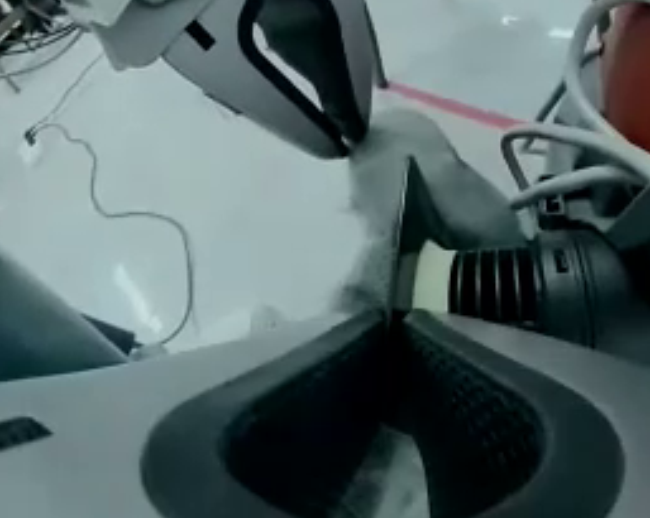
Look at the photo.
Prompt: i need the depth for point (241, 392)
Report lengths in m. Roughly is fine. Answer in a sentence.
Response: In this image, the depth of point (241, 392) is roughly 0.08 m.

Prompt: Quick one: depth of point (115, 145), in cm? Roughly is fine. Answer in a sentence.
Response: Point (115, 145) appears at a camera distance of 97 cm.

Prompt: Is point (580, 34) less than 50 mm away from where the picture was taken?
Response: no

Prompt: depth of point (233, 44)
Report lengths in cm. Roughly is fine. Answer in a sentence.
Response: Looking through the camera, point (233, 44) is about 15 cm away.

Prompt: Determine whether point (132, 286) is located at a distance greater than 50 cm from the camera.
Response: yes

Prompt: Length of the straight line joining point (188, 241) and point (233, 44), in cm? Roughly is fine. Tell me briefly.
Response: Straight-line distance, point (188, 241) to point (233, 44): 63 cm.

